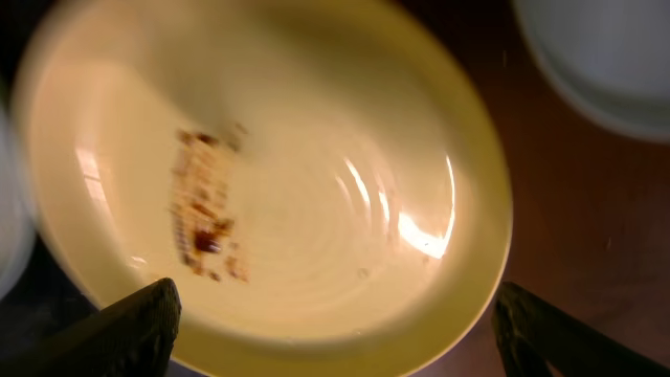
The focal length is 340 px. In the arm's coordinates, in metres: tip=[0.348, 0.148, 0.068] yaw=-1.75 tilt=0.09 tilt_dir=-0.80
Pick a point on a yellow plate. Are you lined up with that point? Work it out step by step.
Yellow plate: at (293, 189)
Where the gripper would land: (325, 223)
Gap right in the image ~ -0.014 m
Gap up in the image ~ 0.016 m
Image right, in the arm's axes = (cos(yaw), sin(yaw)) = (cos(-1.75), sin(-1.75)) = (-0.178, -0.984)
Image up, in the arm's axes = (-sin(yaw), cos(yaw)) = (0.984, -0.178)
Move = gap right * image right + gap up * image up = -0.014 * (-0.178, -0.984) + 0.016 * (0.984, -0.178) = (0.018, 0.011) m
Target = tip + move = (0.348, 0.148) + (0.018, 0.011) = (0.366, 0.159) m
Distance to move = sqrt(0.018**2 + 0.011**2) = 0.021 m
Lined up (within 0.02 m)? 0.021 >= 0.02, so no
